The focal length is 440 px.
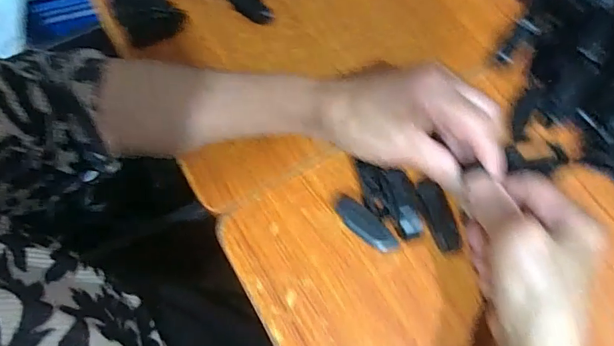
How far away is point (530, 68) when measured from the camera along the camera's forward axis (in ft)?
1.205

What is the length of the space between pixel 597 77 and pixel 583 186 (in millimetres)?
83

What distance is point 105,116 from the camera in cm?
31.6

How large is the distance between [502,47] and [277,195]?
234 mm

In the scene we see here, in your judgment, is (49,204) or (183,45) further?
(183,45)

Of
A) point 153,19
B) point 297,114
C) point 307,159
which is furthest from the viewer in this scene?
point 153,19

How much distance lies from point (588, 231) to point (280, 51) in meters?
0.275

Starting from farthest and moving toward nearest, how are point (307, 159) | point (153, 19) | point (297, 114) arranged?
1. point (153, 19)
2. point (307, 159)
3. point (297, 114)

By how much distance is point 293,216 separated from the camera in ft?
1.098

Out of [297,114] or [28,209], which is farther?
[28,209]

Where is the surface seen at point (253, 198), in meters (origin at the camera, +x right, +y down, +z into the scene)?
(-0.042, 0.020, 0.342)

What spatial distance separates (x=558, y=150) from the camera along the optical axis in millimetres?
348

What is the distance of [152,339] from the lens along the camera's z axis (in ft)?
1.091

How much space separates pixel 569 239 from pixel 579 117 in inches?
5.53

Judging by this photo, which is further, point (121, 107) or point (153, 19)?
point (153, 19)

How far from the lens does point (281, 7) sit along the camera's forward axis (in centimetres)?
41.1

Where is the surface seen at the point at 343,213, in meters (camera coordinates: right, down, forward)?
(0.027, 0.030, 0.326)

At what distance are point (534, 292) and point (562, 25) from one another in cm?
25.0

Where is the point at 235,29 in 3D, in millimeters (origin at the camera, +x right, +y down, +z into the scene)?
(-66, -132, 402)

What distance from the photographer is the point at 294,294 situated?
314mm

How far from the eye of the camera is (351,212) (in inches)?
12.81

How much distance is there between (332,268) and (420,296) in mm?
66

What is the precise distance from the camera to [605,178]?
1.092 feet
